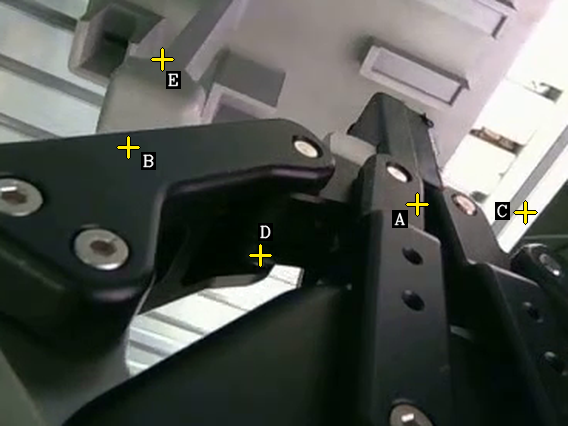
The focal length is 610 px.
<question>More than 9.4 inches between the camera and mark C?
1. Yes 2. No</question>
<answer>1</answer>
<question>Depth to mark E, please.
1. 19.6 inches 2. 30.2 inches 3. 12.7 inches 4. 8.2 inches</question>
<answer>4</answer>
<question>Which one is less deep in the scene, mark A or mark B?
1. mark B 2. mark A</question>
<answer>1</answer>
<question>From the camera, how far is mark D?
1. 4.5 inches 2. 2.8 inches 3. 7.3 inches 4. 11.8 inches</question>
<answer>1</answer>
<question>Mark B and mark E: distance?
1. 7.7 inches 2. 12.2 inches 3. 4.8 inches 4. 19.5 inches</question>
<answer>3</answer>
